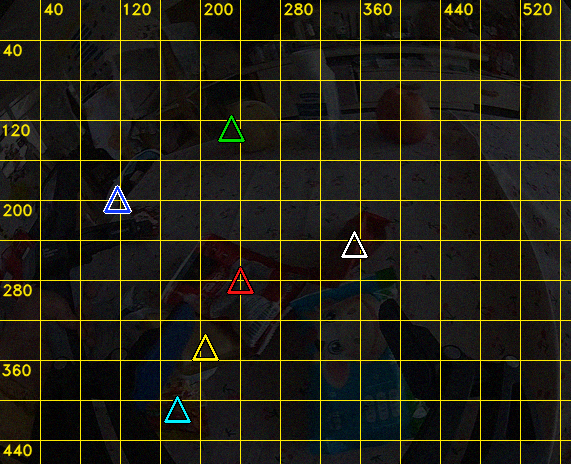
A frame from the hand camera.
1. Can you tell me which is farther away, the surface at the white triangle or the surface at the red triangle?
The surface at the red triangle.
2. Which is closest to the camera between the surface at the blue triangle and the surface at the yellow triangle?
The surface at the yellow triangle.
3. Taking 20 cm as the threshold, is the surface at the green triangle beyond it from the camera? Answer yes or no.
Yes.
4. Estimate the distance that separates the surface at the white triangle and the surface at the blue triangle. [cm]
54.9 cm.
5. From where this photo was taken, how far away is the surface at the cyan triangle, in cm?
11.8 cm.
